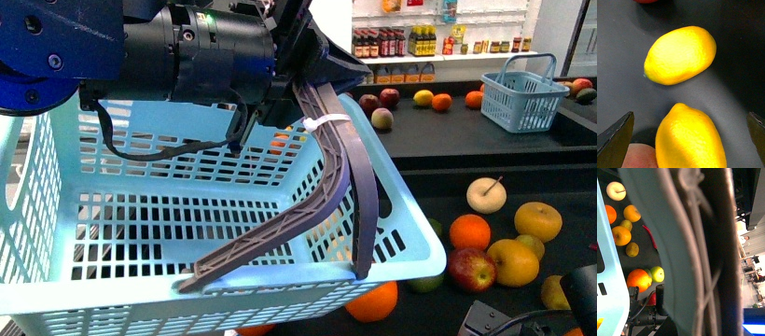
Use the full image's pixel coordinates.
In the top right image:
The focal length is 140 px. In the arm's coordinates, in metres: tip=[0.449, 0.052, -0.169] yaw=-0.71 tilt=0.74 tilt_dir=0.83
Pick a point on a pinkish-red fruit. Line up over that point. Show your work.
Pinkish-red fruit: at (637, 155)
Going straight down, the gripper lands at: (686, 116)
Offset right in the picture ≈ -0.042 m
Offset up in the picture ≈ -0.034 m
Picture right, in the arm's axes = (cos(yaw), sin(yaw)) = (cos(-0.71), sin(-0.71)) = (0.758, -0.652)
Picture up, in the arm's axes = (-sin(yaw), cos(yaw)) = (0.652, 0.758)
Move = offset right × picture right + offset up × picture up = -0.042 × (0.758, -0.652) + (-0.034) × (0.652, 0.758) = (-0.054, 0.002) m
New position = tip + move = (0.449, 0.052) + (-0.054, 0.002) = (0.395, 0.054) m
Length of the move = √((-0.054)² + 0.002²) = 0.054 m
Already lined up (within 0.02 m)? 0.054 ≥ 0.02, so no
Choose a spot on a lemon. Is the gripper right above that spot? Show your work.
Lemon: at (691, 138)
Going straight down, the gripper lands at: (686, 116)
Offset right in the picture ≈ 0.004 m
Offset up in the picture ≈ -0.017 m
Picture right, in the arm's axes = (cos(yaw), sin(yaw)) = (cos(-0.71), sin(-0.71)) = (0.758, -0.652)
Picture up, in the arm's axes = (-sin(yaw), cos(yaw)) = (0.652, 0.758)
Move = offset right × picture right + offset up × picture up = 0.004 × (0.758, -0.652) + (-0.017) × (0.652, 0.758) = (-0.008, -0.015) m
New position = tip + move = (0.449, 0.052) + (-0.008, -0.015) = (0.441, 0.037) m
Length of the move = √((-0.008)² + (-0.015)²) = 0.017 m
Lined up (within 0.02 m)? 0.017 < 0.02, so yes
